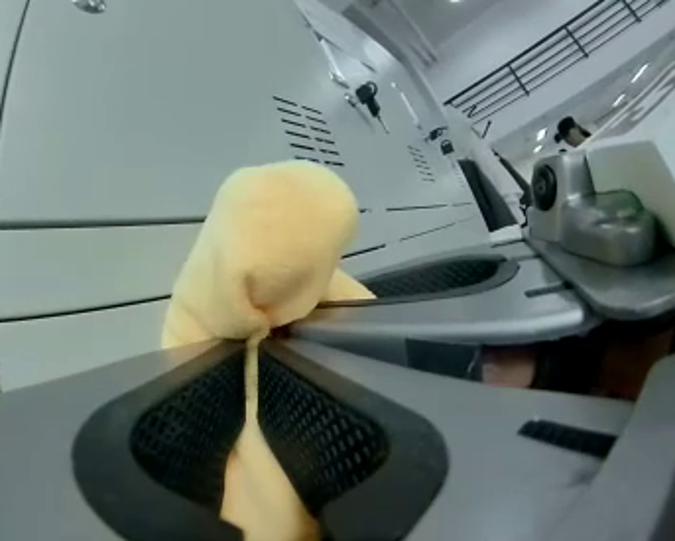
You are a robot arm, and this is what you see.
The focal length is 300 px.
What is the distance between the camera and the cloth near (264, 254)? Tell me briefly.
The depth is 9.6 centimetres.

How far is the surface at (431, 73) to the cloth near (264, 254)? Tell me briefly.
roughly 757.4 centimetres

Let me know the depth of the surface at (227, 150). Tell me briefly.
I'd say 15.0 centimetres.

Which one is closer up, the surface at (451, 359) or the surface at (213, 156)? Tell me briefly.
Looks like the surface at (451, 359).

